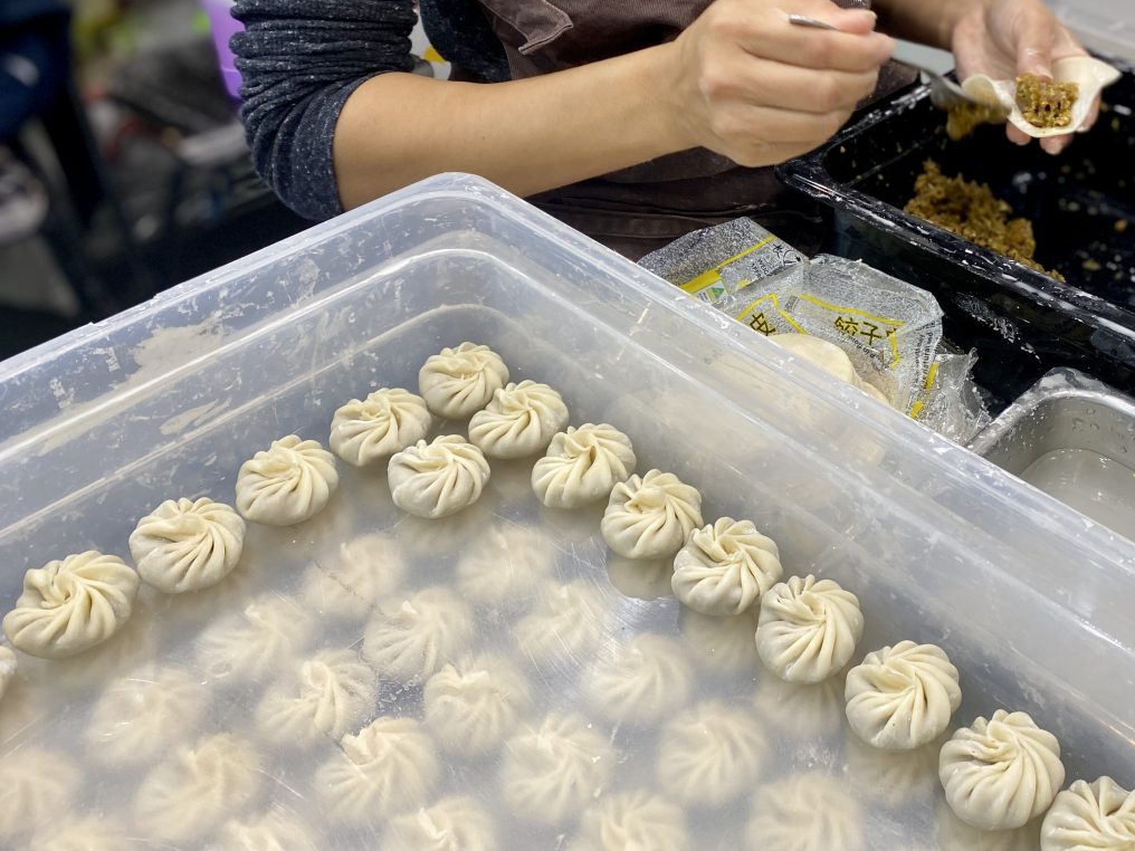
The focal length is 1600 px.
length estimate for the dumpling wrapper (cm) = 7.8
the dumpling wrapper seen at (1060, 73) to the pleated dumpling seen at (1000, 771) straight line (cm) = 40.8
width of the pleated dumpling seen at (1000, 771) in scene (cm) = 4.5
the pleated dumpling seen at (1000, 771) depth estimate (cm) = 56.6
